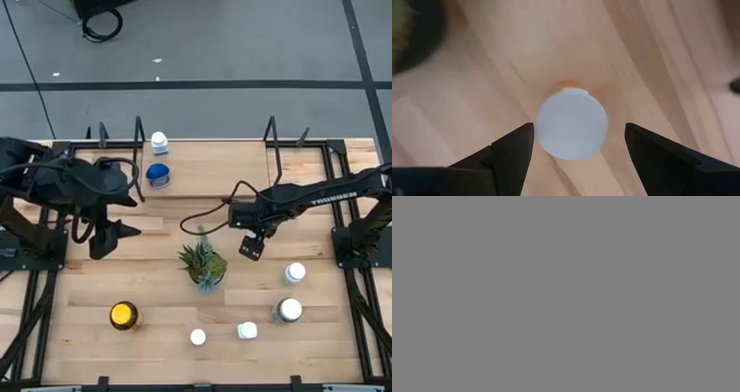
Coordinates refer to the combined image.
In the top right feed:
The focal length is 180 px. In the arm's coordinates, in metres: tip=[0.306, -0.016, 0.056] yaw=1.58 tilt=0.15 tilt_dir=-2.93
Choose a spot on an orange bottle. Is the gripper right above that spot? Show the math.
Orange bottle: at (571, 124)
Spot straight below the gripper: (582, 129)
Gap right in the image ~ -0.006 m
Gap up in the image ~ 0.003 m
Image right, in the arm's axes = (cos(yaw), sin(yaw)) = (cos(1.58), sin(1.58)) = (-0.009, 1.000)
Image up, in the arm's axes = (-sin(yaw), cos(yaw)) = (-1.000, -0.009)
Move = gap right * image right + gap up * image up = -0.006 * (-0.009, 1.000) + 0.003 * (-1.000, -0.009) = (-0.003, -0.006) m
Target = tip + move = (0.306, -0.016) + (-0.003, -0.006) = (0.303, -0.022) m
Distance to move = sqrt((-0.003)**2 + (-0.006)**2) = 0.007 m
Lined up (within 0.02 m)? 0.007 < 0.02, so yes
